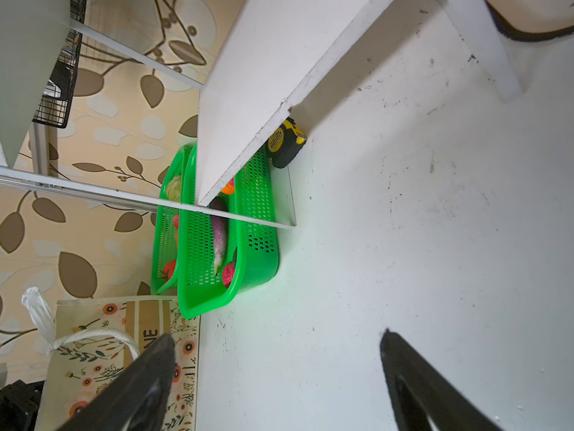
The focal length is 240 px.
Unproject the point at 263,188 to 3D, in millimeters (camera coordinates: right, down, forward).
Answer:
(-43, -47, 436)

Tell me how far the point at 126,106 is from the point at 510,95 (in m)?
0.704

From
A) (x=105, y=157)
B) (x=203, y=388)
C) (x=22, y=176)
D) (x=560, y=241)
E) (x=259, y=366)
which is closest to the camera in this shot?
(x=560, y=241)

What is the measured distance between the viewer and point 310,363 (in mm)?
326

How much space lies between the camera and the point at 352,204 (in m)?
0.314

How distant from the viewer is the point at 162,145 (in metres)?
0.693

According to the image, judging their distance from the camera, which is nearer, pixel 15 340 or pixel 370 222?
pixel 370 222

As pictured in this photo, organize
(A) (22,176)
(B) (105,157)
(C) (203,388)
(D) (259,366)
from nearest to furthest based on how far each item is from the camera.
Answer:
(A) (22,176), (D) (259,366), (C) (203,388), (B) (105,157)

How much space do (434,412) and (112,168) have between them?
91.8cm

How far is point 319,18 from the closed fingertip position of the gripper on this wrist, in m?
0.182

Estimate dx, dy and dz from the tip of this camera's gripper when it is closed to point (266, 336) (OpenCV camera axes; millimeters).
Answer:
(-30, 139, 309)

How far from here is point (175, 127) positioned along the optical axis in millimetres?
648

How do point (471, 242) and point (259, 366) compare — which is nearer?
point (471, 242)

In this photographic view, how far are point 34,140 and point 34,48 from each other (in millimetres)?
561

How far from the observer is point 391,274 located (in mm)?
262

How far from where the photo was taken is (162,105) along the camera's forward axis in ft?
1.921

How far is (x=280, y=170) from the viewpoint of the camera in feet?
1.473

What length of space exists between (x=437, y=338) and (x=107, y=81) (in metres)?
0.716

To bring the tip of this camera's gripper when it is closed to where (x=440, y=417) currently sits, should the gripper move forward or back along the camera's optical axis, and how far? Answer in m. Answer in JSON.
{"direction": "back", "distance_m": 0.031}

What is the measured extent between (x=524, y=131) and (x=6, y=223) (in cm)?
109.4

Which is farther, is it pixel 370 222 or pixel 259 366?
pixel 259 366

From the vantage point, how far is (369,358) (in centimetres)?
26.6

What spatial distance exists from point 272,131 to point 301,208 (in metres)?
0.202

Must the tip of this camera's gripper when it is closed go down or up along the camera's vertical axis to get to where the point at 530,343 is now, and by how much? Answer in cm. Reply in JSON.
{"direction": "down", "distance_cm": 3.7}

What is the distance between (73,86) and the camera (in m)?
0.391

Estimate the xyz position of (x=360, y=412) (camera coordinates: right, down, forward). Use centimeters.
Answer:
(7.8, 19.6, 26.4)

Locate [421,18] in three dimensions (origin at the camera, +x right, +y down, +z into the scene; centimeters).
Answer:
(15.4, -21.3, 27.9)
